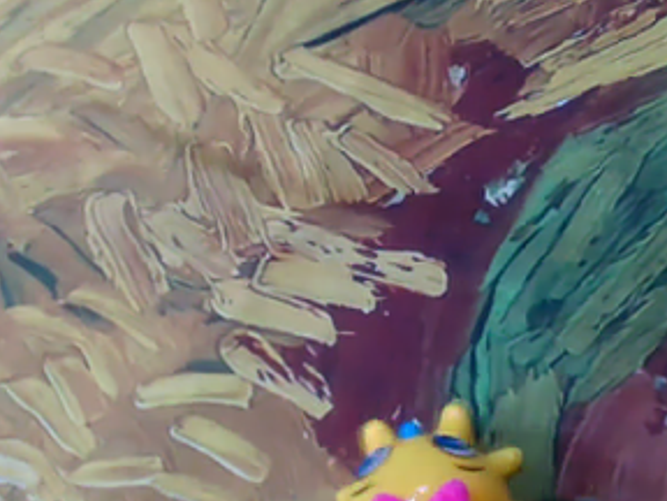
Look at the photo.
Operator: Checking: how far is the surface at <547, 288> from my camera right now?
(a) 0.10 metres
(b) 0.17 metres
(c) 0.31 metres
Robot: c
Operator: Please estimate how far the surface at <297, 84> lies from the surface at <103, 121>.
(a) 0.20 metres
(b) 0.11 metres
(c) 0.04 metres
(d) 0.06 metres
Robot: d
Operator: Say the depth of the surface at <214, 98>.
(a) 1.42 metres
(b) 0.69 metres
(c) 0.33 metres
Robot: c
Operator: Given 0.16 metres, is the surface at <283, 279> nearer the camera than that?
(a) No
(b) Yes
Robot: a
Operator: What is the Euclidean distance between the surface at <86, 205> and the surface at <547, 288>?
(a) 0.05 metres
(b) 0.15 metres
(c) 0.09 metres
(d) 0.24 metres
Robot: b
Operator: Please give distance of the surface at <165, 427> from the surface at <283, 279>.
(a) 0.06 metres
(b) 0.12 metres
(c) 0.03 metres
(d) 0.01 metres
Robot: a
